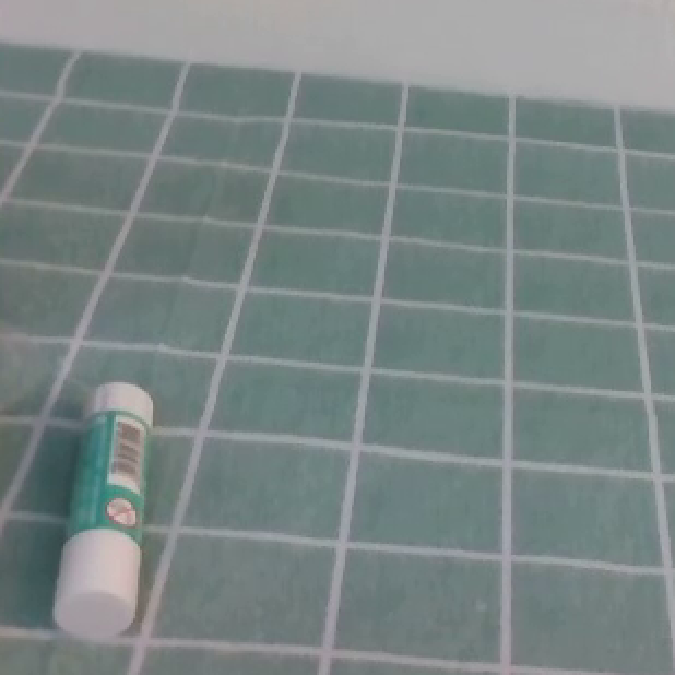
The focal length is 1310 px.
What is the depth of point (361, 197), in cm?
51.4
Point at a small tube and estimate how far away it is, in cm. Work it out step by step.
Location: (97, 584)
Endpoints: (71, 507), (142, 514)
Apparent span = √((142 − 71)² + (514 − 507)²) = 71 px
True span ≈ 1.8 cm
Depth = focal length × true span / apparent span = 1310 × 1.8 / 71 = 33.2 cm
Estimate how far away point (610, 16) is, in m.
0.573
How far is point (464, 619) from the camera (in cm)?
35.8
